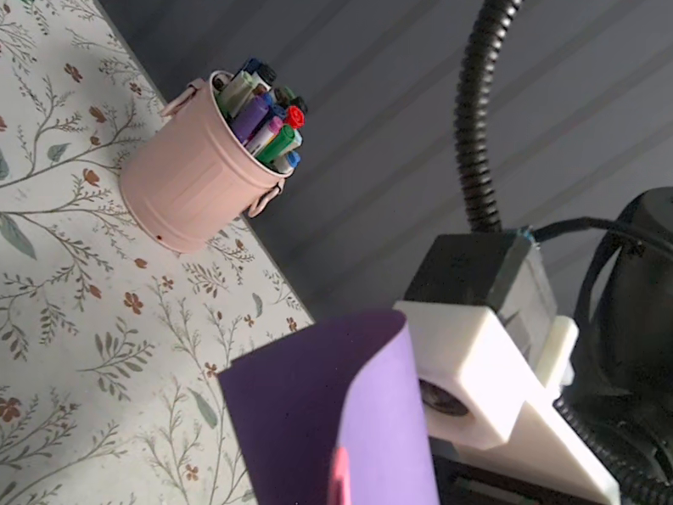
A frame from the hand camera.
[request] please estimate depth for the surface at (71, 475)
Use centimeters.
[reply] About 31.7 centimeters.
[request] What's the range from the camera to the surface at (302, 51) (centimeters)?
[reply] I'd say 63.0 centimeters.
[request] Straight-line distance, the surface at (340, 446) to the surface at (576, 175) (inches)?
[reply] Around 22.2 inches.
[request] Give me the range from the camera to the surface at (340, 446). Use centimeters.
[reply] Estimated at 8.8 centimeters.
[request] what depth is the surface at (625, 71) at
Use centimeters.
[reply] 55.4 centimeters, roughly.
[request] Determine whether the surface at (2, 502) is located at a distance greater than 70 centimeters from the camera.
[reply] no
